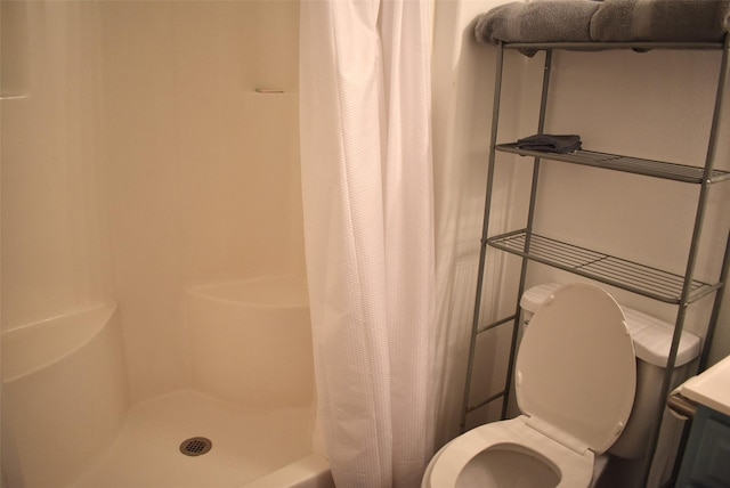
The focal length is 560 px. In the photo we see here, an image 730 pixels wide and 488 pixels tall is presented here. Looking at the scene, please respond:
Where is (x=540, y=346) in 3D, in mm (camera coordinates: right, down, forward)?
(507, 296, 1616)

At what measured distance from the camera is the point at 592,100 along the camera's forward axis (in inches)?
62.5

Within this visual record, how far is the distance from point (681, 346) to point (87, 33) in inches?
77.7

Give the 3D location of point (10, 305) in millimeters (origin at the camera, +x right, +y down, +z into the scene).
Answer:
(-1113, 192, 1755)

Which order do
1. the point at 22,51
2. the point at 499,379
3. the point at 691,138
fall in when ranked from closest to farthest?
the point at 691,138
the point at 22,51
the point at 499,379

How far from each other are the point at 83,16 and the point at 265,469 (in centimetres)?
159

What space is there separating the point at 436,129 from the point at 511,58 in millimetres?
325

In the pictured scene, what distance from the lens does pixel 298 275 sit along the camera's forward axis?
2.38 m

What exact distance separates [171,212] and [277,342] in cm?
64

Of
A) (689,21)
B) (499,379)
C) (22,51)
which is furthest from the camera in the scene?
(499,379)

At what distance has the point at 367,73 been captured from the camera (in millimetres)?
1369

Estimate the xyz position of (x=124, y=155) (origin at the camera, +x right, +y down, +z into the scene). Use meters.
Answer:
(-0.85, -0.31, 1.98)

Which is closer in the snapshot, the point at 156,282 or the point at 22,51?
the point at 22,51

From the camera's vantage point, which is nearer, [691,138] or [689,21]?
[689,21]

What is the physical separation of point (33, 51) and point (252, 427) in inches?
56.8

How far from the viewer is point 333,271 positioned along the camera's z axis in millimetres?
1424

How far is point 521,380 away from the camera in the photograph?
1657 mm

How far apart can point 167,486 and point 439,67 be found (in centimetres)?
154

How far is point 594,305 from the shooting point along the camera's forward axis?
1.48 metres

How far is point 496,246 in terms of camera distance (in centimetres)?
165

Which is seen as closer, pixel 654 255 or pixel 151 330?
pixel 654 255

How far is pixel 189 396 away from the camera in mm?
2236

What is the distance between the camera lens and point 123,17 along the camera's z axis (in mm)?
1886
